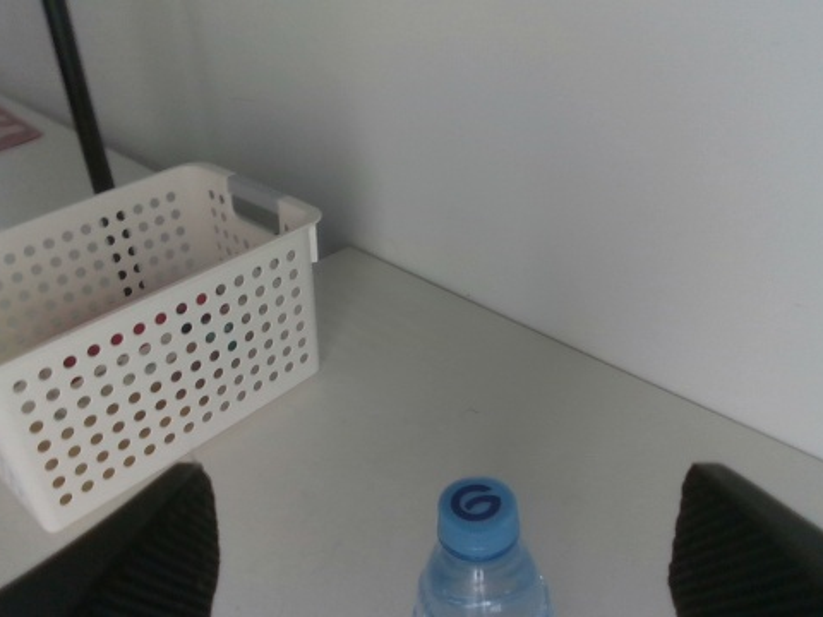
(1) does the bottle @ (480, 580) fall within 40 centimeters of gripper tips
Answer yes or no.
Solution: yes
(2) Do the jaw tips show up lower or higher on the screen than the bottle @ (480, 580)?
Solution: higher
